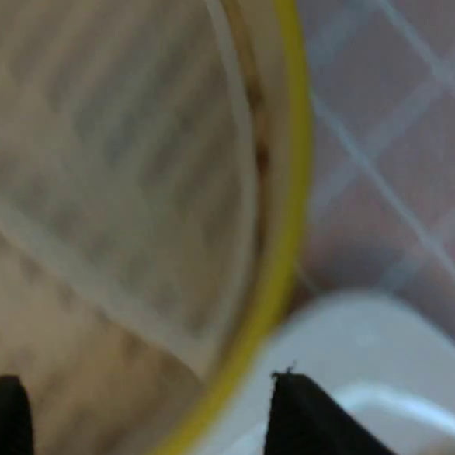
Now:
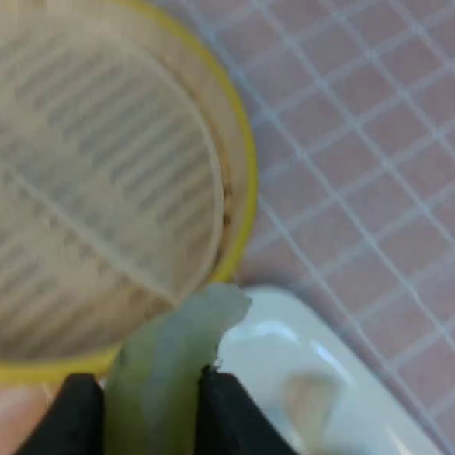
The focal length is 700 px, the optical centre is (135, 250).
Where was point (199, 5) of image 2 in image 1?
out of view
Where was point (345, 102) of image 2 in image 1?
out of view
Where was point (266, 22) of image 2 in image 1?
out of view
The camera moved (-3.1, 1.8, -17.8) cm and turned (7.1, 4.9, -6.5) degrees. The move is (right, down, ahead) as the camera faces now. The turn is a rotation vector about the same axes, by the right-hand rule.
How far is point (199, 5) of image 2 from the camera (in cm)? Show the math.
Same point in image 1: out of view, so can't triangulate
Depth by eye ≈ 50.8 cm
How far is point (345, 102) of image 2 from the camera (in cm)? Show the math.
Same point in image 1: out of view, so can't triangulate
Depth by eye ≈ 50.4 cm
